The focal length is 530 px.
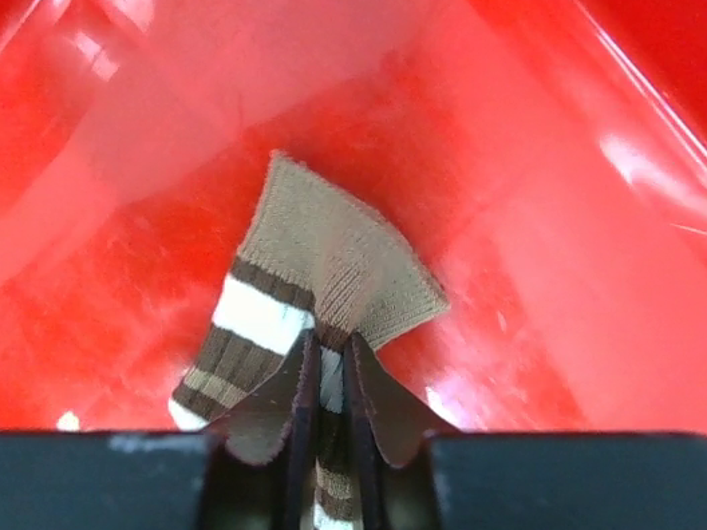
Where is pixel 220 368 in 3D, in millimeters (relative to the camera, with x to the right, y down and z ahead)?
(-39, 30, 152)

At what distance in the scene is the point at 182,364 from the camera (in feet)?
0.53

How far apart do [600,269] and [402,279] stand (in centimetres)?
5.9

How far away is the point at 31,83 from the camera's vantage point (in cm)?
14.3

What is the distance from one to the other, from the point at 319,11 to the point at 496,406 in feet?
0.41

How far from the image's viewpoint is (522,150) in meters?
0.15

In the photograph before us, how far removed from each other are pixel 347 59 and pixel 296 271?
0.06m

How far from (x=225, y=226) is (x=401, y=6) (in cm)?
7.7

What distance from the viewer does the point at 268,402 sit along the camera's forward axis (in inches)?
3.64

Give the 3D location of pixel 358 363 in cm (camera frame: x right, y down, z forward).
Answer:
(0.1, 2.1, 11.2)

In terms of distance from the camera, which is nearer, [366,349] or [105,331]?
[366,349]

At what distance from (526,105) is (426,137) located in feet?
0.09

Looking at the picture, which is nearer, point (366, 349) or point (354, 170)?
point (366, 349)

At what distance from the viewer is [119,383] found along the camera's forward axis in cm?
16.2

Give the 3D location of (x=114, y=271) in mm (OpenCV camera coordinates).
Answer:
(-72, 2, 154)

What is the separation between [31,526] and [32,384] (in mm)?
159

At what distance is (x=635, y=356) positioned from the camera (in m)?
0.16

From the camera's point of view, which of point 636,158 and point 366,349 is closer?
point 366,349

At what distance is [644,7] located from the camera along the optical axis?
129mm

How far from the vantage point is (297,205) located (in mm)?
144

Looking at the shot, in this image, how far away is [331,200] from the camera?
143mm
